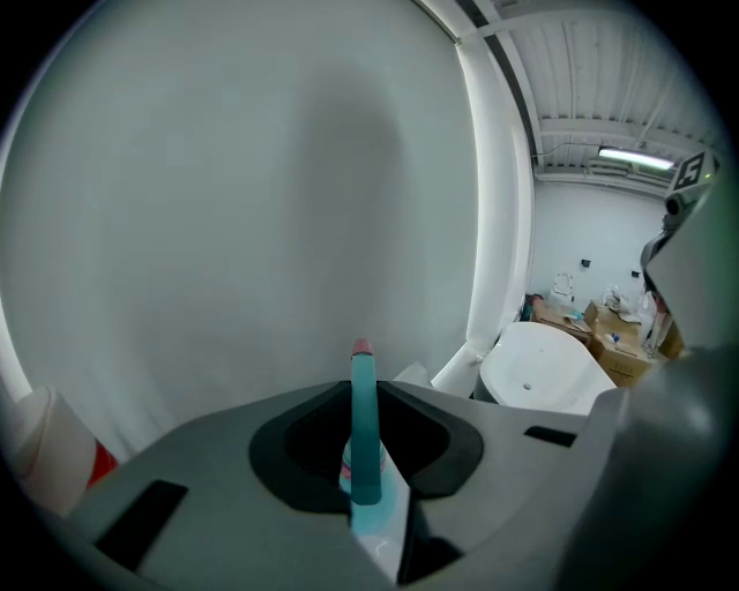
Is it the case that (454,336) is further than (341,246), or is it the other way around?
(454,336)

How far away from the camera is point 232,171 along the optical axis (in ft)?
0.572

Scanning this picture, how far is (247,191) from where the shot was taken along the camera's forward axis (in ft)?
0.643

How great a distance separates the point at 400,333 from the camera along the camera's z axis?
49.4 cm

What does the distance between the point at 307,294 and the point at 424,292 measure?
37.4 cm

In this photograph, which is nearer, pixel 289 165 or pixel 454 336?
pixel 289 165

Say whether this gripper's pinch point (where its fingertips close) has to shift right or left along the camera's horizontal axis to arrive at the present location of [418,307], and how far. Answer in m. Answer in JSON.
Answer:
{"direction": "right", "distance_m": 0.147}

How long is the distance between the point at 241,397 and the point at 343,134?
52.0 cm

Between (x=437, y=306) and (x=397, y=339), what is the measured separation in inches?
8.95

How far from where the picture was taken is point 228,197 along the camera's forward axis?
18.2 centimetres

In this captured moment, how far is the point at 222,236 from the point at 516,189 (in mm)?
1165

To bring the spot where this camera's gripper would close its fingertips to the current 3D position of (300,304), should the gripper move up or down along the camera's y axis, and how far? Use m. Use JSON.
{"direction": "up", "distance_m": 0.040}

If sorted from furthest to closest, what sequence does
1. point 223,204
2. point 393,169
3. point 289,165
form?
point 393,169
point 289,165
point 223,204

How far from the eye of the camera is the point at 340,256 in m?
0.318

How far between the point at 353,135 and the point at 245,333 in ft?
1.350

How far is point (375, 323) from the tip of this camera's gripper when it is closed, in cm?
30.7

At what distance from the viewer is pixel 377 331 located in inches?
16.80

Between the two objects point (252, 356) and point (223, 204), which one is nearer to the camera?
point (223, 204)

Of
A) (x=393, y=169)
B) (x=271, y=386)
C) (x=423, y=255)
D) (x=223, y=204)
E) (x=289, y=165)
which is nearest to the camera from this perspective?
(x=223, y=204)

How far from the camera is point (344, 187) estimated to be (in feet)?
0.955

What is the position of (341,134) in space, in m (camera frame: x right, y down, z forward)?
(-0.052, -0.305, 0.256)

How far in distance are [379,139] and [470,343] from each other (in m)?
1.120

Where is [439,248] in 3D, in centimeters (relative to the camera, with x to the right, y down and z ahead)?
(23.6, -15.9, 54.9)

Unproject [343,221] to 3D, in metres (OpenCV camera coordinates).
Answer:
(-0.047, -0.139, 0.306)

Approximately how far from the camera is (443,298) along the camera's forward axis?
649 millimetres

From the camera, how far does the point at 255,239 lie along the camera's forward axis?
8.70 inches

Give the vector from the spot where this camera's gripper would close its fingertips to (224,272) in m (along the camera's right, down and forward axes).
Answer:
(-0.210, -0.086, 0.093)
